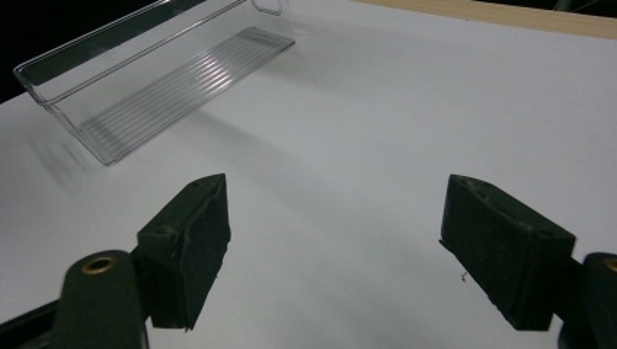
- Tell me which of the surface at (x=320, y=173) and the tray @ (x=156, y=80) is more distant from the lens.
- the tray @ (x=156, y=80)
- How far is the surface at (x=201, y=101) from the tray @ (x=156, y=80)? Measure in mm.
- around 83 mm
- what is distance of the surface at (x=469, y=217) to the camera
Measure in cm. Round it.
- around 8 cm
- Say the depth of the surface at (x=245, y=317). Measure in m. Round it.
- around 0.18 m
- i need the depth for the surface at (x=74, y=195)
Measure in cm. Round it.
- around 27 cm
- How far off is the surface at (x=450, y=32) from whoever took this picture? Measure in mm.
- around 340 mm
